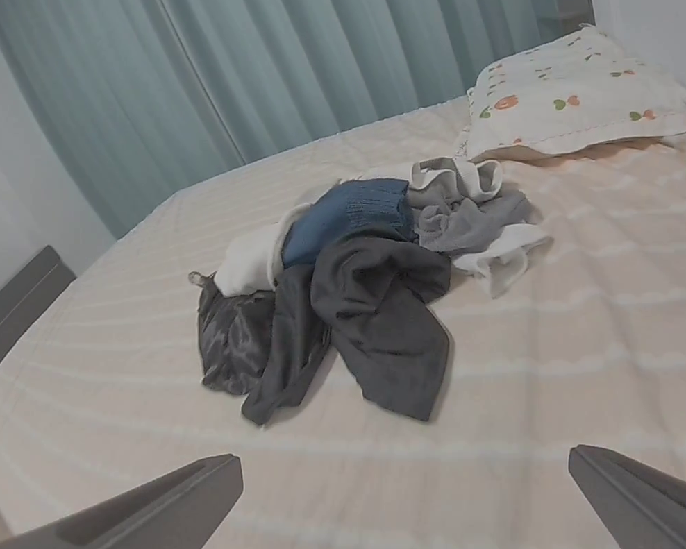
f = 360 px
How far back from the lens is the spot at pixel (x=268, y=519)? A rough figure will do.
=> 28 centimetres
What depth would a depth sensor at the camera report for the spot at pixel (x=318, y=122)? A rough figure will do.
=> 167 centimetres
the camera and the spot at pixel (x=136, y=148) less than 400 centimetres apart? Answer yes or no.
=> yes
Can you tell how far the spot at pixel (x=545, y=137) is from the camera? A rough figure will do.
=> 51 centimetres
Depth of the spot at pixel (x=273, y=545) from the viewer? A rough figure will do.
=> 26 centimetres
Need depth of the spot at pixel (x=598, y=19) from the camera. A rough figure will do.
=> 72 centimetres
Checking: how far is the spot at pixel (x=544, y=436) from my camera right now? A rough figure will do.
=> 23 centimetres
